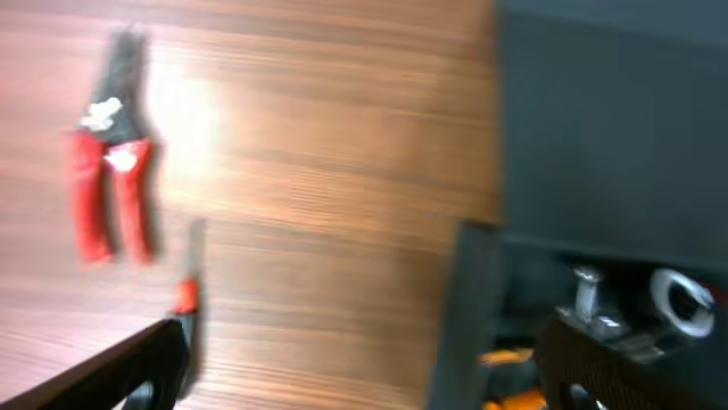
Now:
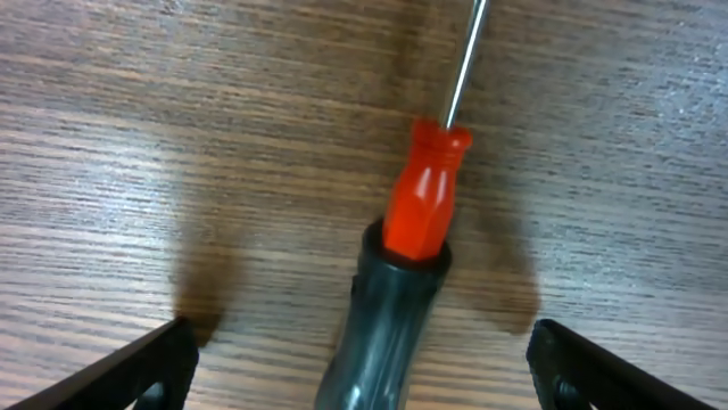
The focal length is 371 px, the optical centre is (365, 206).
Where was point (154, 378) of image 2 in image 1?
on the gripper
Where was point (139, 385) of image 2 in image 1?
on the gripper
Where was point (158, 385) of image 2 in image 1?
on the gripper
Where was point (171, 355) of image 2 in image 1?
on the gripper
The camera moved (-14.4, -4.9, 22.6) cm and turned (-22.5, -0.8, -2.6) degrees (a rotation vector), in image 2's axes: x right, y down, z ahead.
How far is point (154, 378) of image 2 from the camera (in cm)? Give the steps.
Match in image 1: it moves with the camera, so can't triangulate
Depth: about 7.8 cm
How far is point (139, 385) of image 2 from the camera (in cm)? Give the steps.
Match in image 1: it moves with the camera, so can't triangulate
Depth: about 7.3 cm
